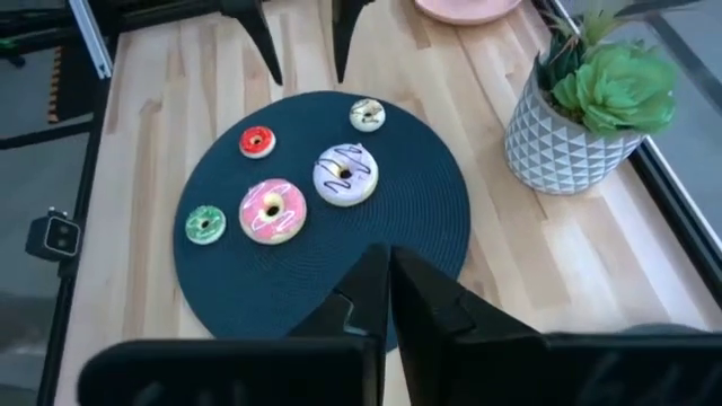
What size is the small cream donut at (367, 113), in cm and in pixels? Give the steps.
Actual size ≈ 5.0 cm
Opposite edges: (355, 128), (379, 103)
Size in pixels = √((379 − 355)² + (128 − 103)²) = 35 px
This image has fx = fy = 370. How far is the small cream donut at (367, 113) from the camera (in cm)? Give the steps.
Depth = focal length × actual size / size in pixels = 370 × 5.0 / 35 = 52.9 cm
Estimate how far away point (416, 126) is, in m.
0.51
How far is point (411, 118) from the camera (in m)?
0.51
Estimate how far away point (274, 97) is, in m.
0.57
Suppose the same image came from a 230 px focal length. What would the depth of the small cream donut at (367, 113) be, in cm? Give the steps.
Depth = focal length × actual size / size in pixels = 230 × 5.0 / 35 = 32.9 cm
